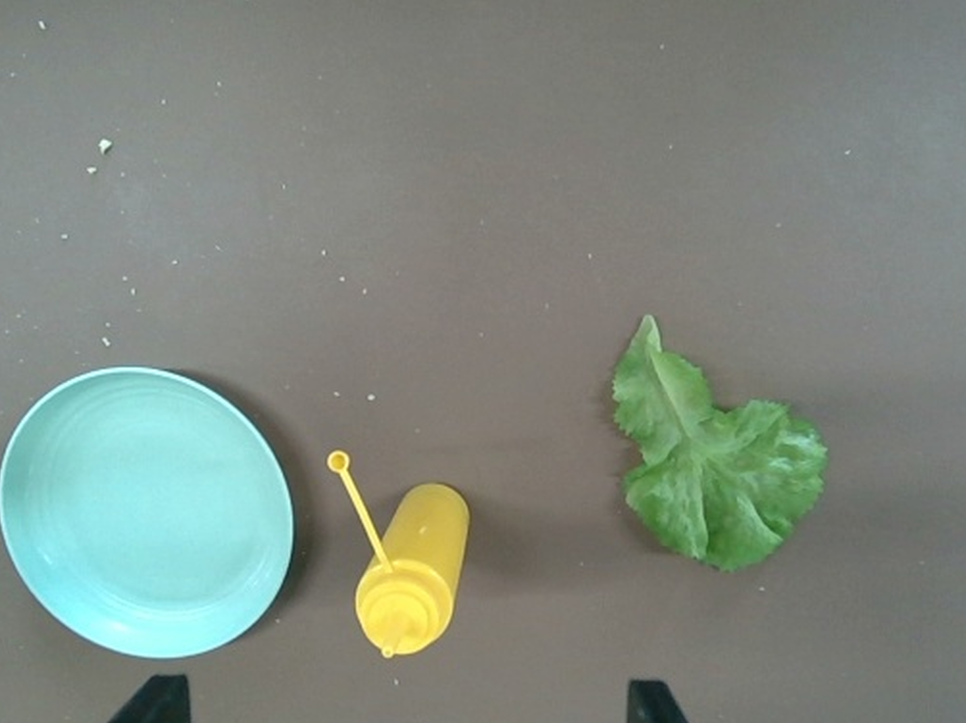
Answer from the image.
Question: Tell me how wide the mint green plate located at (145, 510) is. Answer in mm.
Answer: 194 mm.

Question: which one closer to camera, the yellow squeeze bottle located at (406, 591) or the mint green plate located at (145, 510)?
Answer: The yellow squeeze bottle.

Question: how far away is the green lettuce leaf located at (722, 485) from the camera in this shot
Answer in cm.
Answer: 46.8 cm.

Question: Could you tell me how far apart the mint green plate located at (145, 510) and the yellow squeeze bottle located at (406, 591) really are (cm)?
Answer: 24.6 cm.

